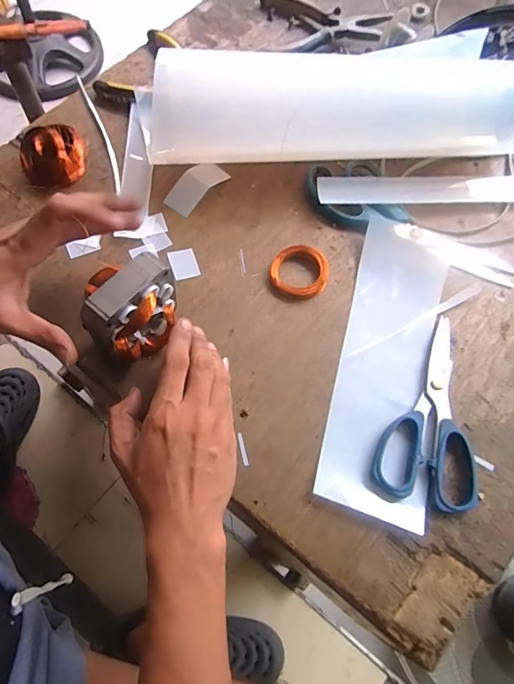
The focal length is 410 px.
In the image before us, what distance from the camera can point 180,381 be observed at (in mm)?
304

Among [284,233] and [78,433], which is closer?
[284,233]

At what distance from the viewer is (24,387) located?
30.50 inches

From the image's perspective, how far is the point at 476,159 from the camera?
0.519 metres

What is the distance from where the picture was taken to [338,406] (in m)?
0.372

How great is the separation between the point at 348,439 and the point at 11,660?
0.374 meters

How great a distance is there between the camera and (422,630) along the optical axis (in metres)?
0.307

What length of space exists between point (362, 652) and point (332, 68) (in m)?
0.880

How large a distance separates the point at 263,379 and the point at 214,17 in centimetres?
50.9

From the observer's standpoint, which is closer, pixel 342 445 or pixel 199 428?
pixel 199 428

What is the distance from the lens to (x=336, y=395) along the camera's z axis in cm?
37.7

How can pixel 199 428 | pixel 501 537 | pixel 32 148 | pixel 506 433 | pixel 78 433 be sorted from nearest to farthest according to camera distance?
pixel 199 428 < pixel 501 537 < pixel 506 433 < pixel 32 148 < pixel 78 433

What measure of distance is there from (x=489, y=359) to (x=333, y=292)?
160mm

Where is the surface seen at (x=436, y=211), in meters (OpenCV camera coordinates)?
(0.187, -0.134, 0.476)

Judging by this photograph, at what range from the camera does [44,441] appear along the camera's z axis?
0.791 metres

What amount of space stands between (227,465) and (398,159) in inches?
15.33

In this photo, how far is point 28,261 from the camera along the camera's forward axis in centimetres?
30.1

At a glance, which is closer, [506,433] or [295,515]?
[295,515]

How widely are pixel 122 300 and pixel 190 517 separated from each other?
0.170 metres

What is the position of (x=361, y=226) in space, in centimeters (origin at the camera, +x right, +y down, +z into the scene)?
(10.4, -11.5, 45.2)

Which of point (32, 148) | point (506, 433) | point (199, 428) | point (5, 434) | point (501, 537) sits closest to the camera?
point (199, 428)

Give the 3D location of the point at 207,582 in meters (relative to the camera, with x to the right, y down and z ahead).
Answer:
(-0.036, 0.172, 0.266)

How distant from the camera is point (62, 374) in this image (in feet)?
2.669
